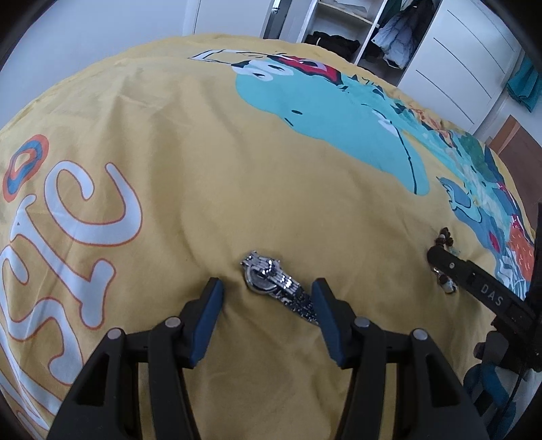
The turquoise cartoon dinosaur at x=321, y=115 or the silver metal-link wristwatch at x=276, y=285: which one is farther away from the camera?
turquoise cartoon dinosaur
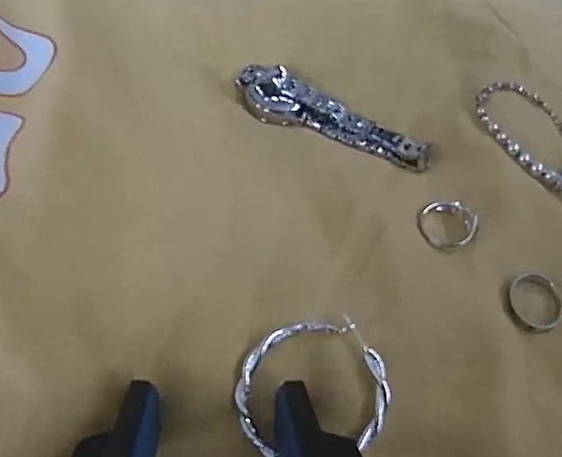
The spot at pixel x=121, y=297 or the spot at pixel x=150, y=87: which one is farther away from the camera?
spot at pixel x=150, y=87
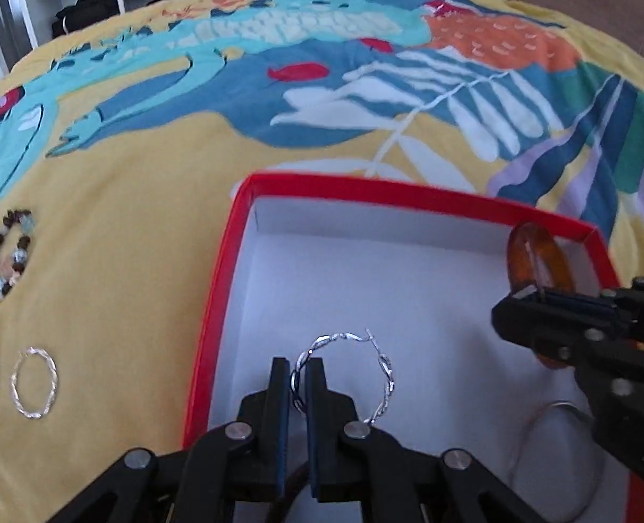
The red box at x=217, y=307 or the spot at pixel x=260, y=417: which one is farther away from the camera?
red box at x=217, y=307
